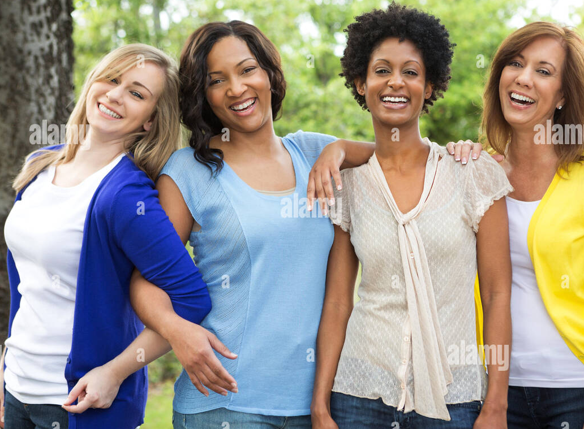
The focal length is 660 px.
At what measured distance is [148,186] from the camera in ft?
8.09

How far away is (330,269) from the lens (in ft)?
8.55

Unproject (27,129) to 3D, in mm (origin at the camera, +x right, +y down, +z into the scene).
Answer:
(-1531, -490, 3859)

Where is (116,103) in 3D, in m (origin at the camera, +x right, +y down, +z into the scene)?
(-0.68, -0.43, 2.58)

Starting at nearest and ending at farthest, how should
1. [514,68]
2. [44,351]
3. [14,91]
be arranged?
1. [44,351]
2. [514,68]
3. [14,91]

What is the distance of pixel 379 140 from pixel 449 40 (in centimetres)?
51

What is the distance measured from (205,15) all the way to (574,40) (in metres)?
11.0

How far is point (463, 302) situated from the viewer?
2.48 meters

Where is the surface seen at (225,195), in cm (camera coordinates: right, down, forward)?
(-25, -7, 247)

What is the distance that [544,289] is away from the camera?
253 cm

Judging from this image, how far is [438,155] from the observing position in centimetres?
260

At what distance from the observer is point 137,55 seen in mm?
2622

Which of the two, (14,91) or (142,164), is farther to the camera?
(14,91)

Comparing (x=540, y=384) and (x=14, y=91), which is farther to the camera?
(x=14, y=91)

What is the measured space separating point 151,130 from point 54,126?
1554 millimetres

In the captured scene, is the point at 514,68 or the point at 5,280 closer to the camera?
the point at 514,68

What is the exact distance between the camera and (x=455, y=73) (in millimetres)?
17054

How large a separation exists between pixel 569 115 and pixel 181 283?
174 centimetres

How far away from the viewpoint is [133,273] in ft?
7.99

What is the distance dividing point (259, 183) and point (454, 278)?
834mm

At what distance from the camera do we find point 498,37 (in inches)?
645

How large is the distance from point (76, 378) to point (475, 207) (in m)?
1.58

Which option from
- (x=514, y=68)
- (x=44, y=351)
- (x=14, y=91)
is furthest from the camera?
(x=14, y=91)
